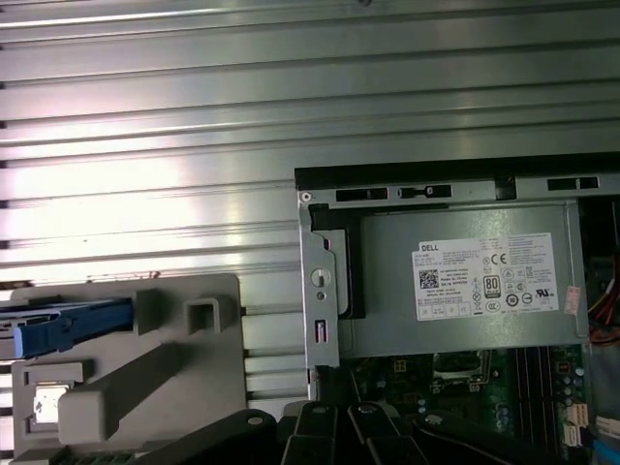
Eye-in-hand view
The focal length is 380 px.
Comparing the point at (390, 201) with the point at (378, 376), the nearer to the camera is the point at (390, 201).
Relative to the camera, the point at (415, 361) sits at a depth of 0.339 metres.
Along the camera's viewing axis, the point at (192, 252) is 0.367 metres out.
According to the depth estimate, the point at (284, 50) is 0.376 metres from the camera.
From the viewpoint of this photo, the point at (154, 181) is 0.371 metres away.
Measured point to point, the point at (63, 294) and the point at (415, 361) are 0.333 metres apart.
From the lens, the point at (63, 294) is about 0.360 metres away.
